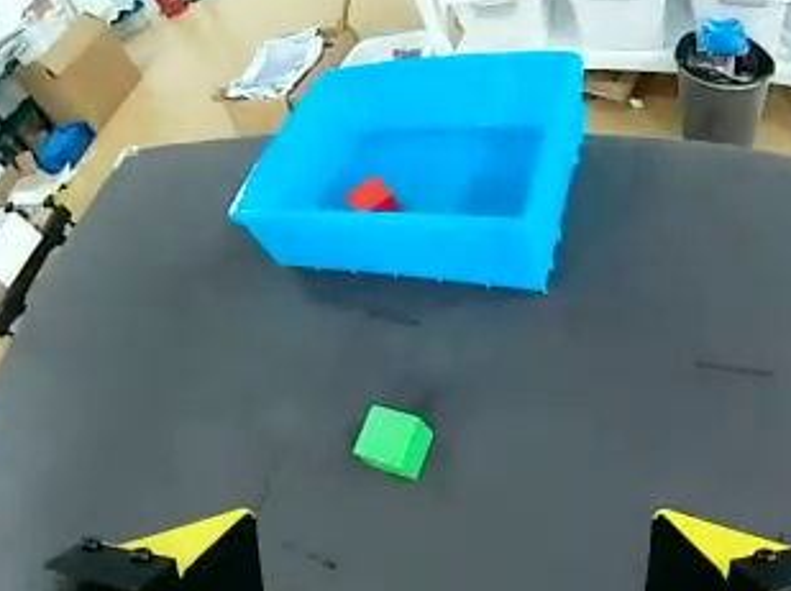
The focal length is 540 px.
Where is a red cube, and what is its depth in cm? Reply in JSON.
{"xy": [372, 195], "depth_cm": 37.4}
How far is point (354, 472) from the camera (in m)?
0.311
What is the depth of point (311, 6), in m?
2.360
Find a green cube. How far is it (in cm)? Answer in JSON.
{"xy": [392, 443], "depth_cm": 28.2}
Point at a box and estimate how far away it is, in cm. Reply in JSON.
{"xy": [392, 254], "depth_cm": 34.4}
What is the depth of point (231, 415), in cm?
35.5
